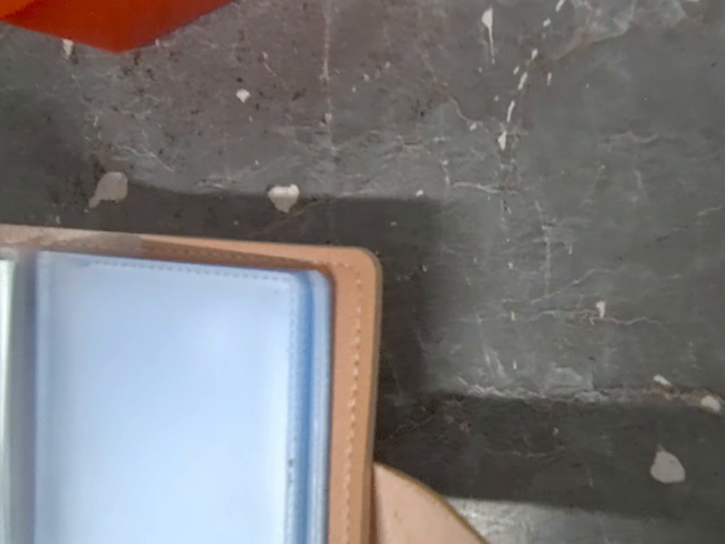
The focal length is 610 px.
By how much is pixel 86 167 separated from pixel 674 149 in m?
0.15

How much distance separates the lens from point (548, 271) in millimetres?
138

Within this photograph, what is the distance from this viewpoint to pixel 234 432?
13.3 centimetres

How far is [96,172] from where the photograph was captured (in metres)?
0.19

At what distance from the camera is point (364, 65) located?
6.32 inches

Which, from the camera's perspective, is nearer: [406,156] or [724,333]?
[724,333]

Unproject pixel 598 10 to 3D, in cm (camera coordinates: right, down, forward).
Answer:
(5.4, -5.6, 13.6)

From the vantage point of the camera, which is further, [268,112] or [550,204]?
[268,112]

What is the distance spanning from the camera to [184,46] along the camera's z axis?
183 mm

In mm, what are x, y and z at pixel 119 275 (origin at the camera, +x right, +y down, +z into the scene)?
(-47, 1, 144)

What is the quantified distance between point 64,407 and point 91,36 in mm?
83

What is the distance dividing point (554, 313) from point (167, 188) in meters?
0.11

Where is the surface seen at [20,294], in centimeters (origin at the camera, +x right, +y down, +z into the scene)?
(-6.8, 0.5, 15.2)

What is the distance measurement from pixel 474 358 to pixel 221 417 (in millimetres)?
55

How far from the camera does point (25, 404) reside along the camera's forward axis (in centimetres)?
15.2

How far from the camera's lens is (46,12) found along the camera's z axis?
158 mm

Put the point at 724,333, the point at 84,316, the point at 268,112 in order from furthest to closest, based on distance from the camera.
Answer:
the point at 268,112 > the point at 84,316 > the point at 724,333

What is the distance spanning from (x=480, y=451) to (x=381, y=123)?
7.9cm

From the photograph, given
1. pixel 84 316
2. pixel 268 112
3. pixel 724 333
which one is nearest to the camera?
pixel 724 333

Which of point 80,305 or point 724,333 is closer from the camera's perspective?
point 724,333

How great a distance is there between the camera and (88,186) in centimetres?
19.5

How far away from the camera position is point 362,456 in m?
0.13
